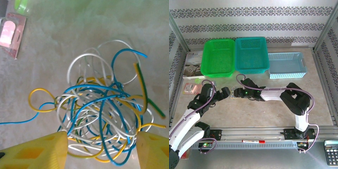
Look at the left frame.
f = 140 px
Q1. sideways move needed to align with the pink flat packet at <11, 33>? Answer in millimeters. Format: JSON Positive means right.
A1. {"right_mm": -202}

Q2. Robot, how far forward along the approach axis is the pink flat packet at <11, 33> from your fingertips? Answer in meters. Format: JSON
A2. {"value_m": 0.263}

